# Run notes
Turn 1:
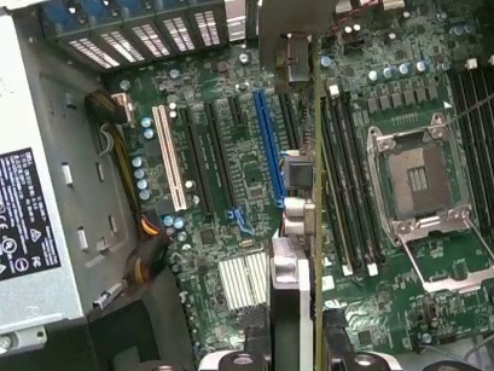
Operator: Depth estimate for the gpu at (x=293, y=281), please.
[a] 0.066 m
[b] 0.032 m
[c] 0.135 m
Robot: c
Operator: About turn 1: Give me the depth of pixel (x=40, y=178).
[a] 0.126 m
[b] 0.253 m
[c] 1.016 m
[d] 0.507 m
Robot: b
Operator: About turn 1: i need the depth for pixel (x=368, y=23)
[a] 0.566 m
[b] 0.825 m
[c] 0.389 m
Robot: c
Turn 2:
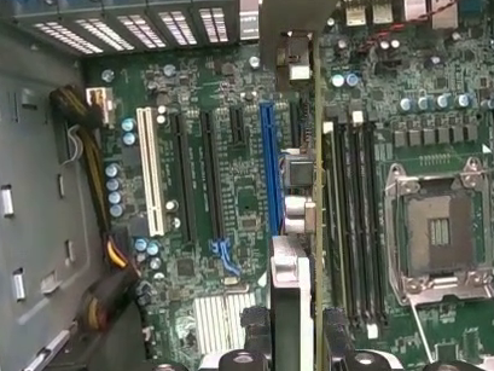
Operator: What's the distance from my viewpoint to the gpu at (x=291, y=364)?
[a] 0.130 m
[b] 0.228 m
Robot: a
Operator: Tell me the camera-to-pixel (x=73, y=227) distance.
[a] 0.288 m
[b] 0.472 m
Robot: a
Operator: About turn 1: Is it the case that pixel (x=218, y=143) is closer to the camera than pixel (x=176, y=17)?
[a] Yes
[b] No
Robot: b
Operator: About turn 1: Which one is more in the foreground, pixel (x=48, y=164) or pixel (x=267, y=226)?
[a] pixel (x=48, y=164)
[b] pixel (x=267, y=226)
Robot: a
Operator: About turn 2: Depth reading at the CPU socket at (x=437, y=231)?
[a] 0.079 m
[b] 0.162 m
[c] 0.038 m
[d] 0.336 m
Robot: d
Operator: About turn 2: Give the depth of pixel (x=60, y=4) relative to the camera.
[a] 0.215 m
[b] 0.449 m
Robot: a
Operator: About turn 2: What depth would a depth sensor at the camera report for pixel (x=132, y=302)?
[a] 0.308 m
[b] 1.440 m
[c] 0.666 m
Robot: a
